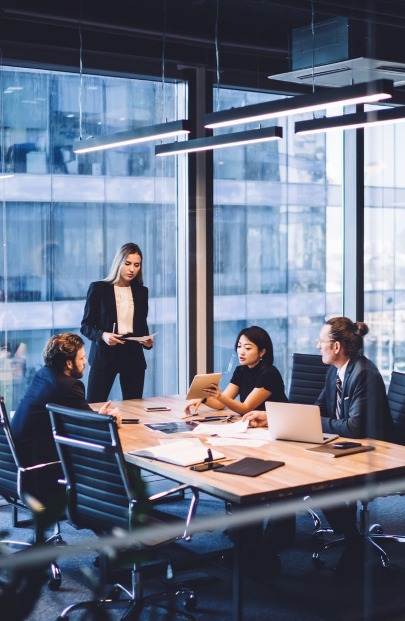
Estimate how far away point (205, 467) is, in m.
2.77
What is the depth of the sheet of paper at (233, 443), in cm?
319.9
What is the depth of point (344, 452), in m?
2.98
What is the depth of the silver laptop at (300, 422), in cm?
313.7
